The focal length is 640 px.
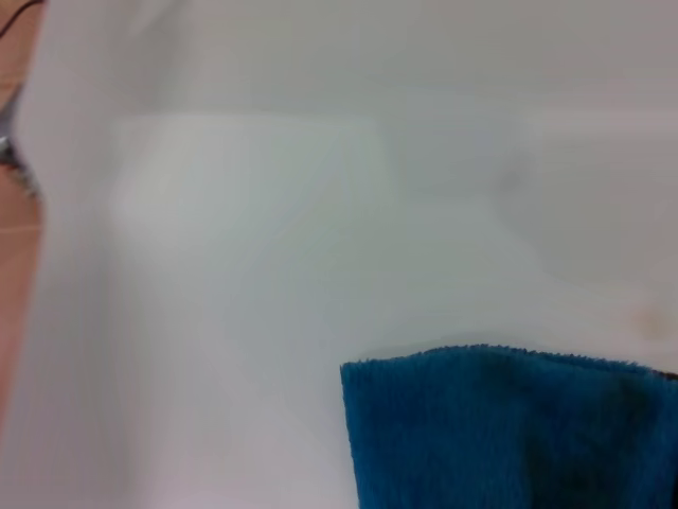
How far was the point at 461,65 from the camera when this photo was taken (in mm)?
286
